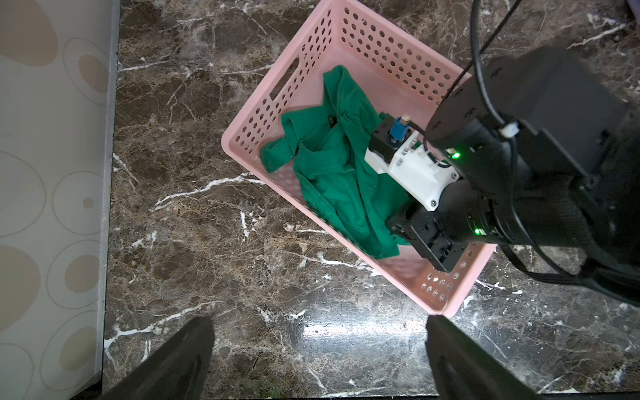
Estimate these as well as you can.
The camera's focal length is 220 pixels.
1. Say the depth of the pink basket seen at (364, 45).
13 inches.
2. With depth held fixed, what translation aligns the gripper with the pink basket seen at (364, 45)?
Right: 3 inches, up: 5 inches.
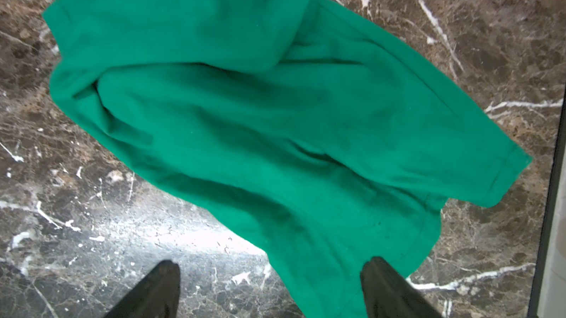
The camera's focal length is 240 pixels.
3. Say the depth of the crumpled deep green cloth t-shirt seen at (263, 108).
9 inches.
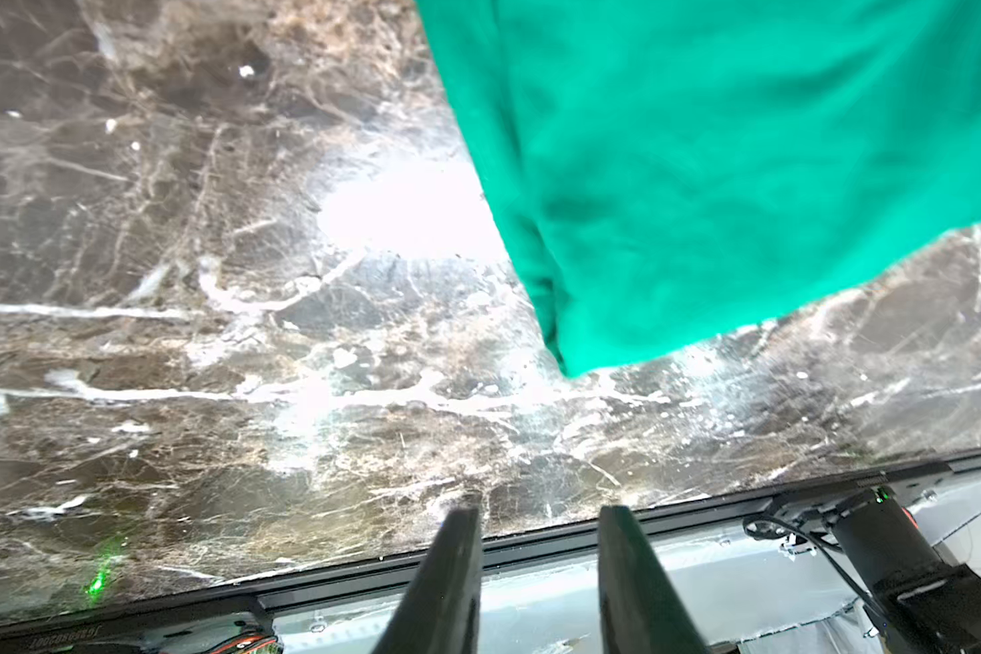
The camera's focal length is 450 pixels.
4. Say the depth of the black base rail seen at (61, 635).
11 inches.
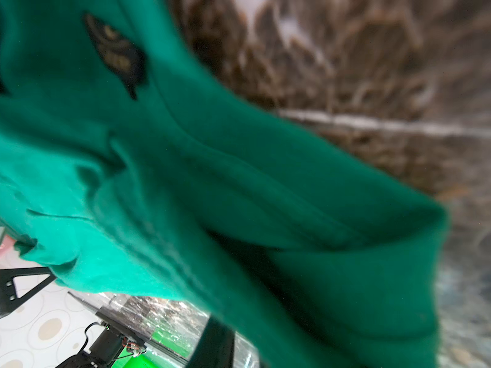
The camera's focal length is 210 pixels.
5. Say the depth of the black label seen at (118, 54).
2 inches.
